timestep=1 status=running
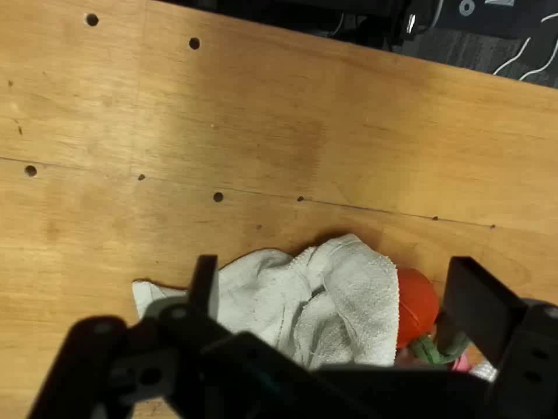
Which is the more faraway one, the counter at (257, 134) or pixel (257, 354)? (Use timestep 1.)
the counter at (257, 134)
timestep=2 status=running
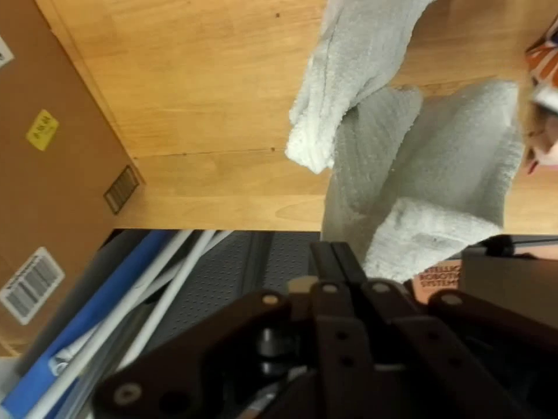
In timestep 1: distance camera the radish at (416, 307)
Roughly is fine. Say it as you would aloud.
thirty-eight centimetres
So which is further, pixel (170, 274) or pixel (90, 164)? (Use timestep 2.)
pixel (170, 274)
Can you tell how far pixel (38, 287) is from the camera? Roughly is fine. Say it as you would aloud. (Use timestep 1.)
thirty-eight centimetres
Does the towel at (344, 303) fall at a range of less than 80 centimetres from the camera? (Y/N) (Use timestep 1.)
Y
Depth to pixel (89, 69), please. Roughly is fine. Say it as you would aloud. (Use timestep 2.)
fifty-six centimetres
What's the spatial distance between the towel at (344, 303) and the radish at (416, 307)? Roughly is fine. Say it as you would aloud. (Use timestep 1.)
six centimetres
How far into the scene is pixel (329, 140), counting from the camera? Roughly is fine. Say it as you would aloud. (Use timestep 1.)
forty centimetres
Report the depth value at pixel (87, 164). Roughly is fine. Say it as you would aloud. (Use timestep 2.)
fifty-six centimetres
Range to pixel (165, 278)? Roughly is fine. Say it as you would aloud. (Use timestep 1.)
forty centimetres
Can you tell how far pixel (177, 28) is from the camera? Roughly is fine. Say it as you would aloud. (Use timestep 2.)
forty-nine centimetres
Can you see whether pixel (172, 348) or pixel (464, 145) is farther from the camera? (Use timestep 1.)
pixel (464, 145)
